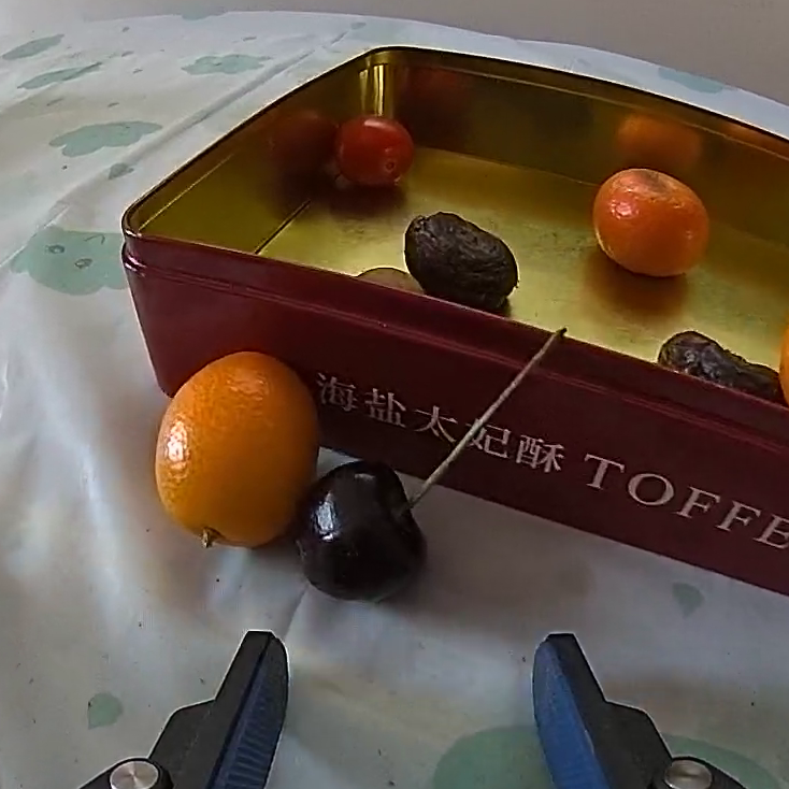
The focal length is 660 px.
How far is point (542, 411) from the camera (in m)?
0.131
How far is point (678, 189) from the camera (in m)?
0.200
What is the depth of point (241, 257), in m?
0.132
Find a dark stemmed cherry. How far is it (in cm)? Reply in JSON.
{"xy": [361, 530], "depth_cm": 12.8}
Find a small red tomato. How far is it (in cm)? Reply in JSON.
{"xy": [373, 148], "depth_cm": 22.9}
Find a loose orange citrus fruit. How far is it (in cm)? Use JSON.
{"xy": [235, 448], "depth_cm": 12.7}
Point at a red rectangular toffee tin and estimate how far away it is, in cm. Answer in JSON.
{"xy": [629, 460], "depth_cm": 13.1}
